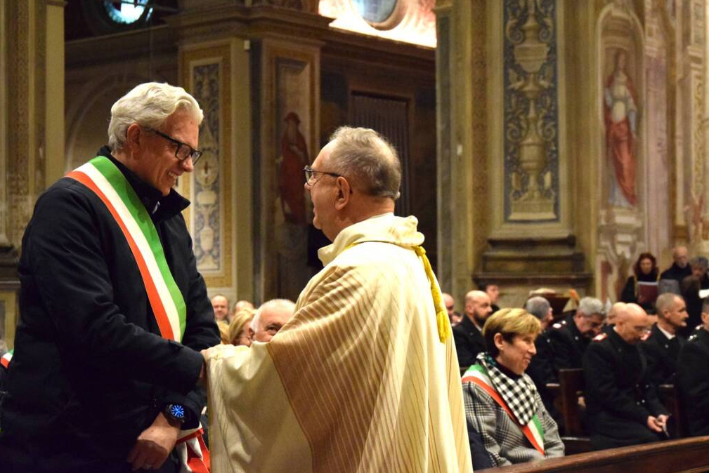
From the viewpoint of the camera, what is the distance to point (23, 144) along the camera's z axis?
38.9 feet

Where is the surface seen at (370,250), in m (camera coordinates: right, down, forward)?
(0.04, 0.04, 3.01)

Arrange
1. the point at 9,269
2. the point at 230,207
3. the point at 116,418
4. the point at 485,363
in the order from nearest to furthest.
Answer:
the point at 116,418, the point at 485,363, the point at 9,269, the point at 230,207

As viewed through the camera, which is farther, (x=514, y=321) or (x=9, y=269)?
(x=9, y=269)

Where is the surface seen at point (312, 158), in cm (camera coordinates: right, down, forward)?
(-59, -110, 1669)

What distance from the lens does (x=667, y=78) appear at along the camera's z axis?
16.2 m

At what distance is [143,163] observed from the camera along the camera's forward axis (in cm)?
316

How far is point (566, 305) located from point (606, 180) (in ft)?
4.92

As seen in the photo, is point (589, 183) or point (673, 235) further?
point (673, 235)

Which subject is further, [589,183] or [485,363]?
[589,183]

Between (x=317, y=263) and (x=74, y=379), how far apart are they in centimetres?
1402

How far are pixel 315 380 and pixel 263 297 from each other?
12.9m

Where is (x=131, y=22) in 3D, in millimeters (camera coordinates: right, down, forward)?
(-3393, -3270, 18151)

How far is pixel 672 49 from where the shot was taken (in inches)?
641

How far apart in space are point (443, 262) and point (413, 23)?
879 cm

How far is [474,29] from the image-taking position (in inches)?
509

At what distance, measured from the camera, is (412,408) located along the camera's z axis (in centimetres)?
294

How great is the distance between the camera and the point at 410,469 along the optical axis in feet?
9.61

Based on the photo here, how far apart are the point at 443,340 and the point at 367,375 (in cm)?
33

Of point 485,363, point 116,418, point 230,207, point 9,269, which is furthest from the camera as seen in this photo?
point 230,207

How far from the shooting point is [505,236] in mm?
12565

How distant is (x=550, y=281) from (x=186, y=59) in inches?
245

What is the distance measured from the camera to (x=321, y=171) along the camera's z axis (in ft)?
10.3
